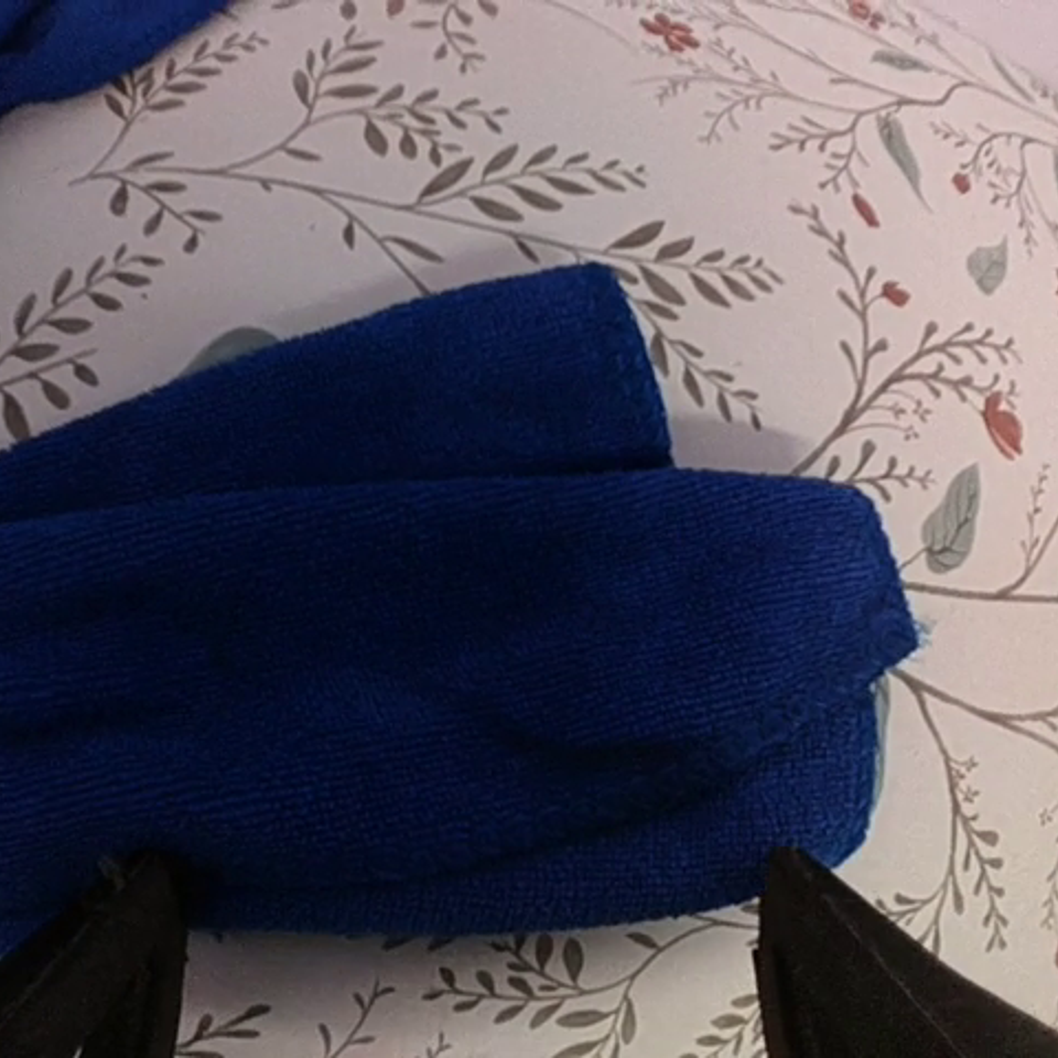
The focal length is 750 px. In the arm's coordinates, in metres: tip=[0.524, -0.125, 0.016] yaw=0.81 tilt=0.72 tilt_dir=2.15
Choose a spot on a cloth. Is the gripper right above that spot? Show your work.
Cloth: at (369, 622)
Going straight down, the gripper lands at: (465, 893)
Error right in the picture ≈ -0.013 m
Error up in the picture ≈ 0.039 m
Picture right, in the arm's axes = (cos(yaw), sin(yaw)) = (cos(0.81), sin(0.81)) = (0.689, 0.724)
Picture up, in the arm's axes = (-sin(yaw), cos(yaw)) = (-0.724, 0.689)
Move = error right × picture right + error up × picture up = -0.013 × (0.689, 0.724) + 0.039 × (-0.724, 0.689) = (-0.037, 0.017) m
New position = tip + move = (0.524, -0.125) + (-0.037, 0.017) = (0.487, -0.108) m
Length of the move = √((-0.037)² + 0.017²) = 0.041 m
Lined up (within 0.02 m)? 0.041 ≥ 0.02, so no
